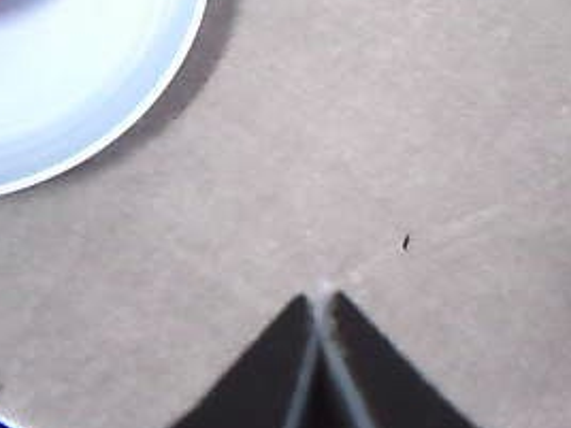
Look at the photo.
<question>Tell me how far into the scene the spot at pixel <465, 173> sits, measured from the camera. [millimeters] Number only.</question>
<answer>387</answer>
<question>Say the depth of the plate near <33, 84>. [millimeters] Number only.</question>
<answer>370</answer>
<question>Based on this photo, what's the distance between the spot at pixel <188, 196> and the plate near <33, 84> in millimeters? Number only.</question>
<answer>73</answer>
